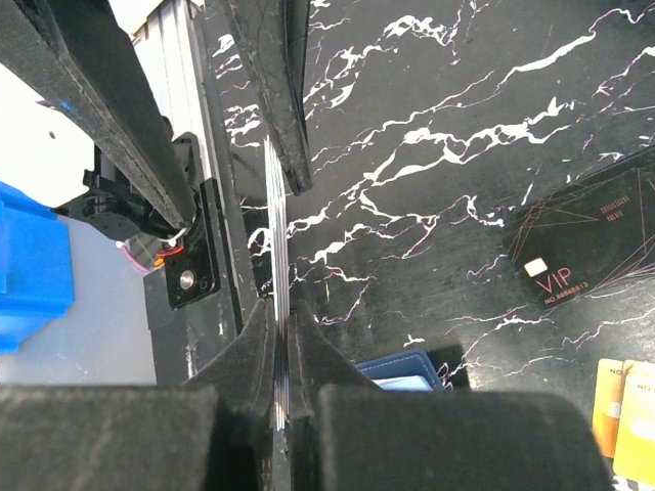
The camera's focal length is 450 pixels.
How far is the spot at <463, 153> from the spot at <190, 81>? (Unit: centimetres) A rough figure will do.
approximately 36 centimetres
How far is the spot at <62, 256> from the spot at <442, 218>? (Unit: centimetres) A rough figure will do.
approximately 52 centimetres
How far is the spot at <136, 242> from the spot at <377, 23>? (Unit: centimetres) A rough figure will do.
approximately 36 centimetres
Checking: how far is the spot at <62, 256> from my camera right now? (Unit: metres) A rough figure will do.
approximately 0.59 metres
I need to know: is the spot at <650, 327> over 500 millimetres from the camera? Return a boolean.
false
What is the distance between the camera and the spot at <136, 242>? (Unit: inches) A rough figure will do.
approximately 21 inches
